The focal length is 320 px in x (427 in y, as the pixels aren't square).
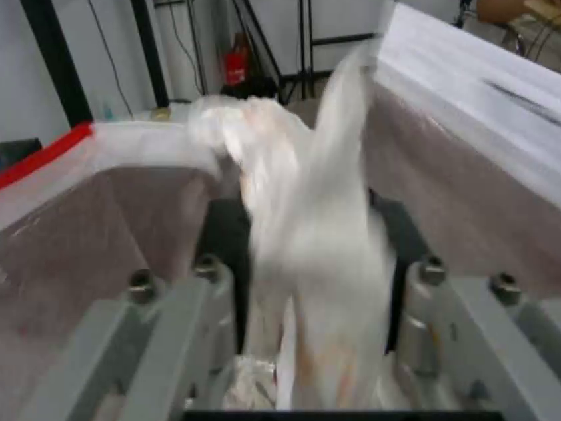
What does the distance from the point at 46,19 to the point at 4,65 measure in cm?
12.7

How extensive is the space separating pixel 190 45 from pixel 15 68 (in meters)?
1.16

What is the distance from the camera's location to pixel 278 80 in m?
2.87

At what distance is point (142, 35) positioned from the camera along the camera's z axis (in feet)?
3.97

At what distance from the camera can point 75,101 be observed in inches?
30.08

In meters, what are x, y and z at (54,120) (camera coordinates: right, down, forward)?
(-0.590, -0.176, 0.823)

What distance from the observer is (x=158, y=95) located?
1.32m

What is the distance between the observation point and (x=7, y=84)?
0.69m

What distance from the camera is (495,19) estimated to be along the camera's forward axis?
4.749ft

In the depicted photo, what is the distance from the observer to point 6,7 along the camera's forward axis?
2.265 feet

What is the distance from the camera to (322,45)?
285.8 centimetres

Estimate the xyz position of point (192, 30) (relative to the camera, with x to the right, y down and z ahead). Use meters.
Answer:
(-0.494, -0.754, 1.780)

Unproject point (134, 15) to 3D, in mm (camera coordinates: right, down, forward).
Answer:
(-544, -545, 1175)

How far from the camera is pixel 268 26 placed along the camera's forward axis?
2776 mm
